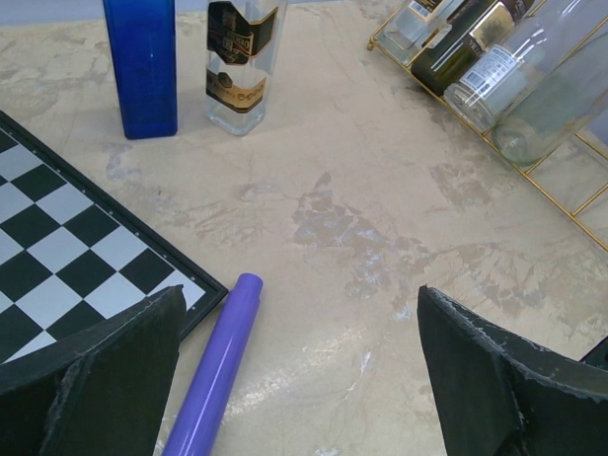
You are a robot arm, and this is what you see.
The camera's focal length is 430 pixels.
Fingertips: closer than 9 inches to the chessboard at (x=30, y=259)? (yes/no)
no
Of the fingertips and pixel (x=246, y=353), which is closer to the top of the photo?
the fingertips
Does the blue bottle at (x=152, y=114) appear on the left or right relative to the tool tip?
left
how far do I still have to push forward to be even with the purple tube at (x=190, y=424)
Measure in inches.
0.6
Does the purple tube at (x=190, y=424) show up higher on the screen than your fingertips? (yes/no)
no
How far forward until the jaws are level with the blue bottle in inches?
12.7
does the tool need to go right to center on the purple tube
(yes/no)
no
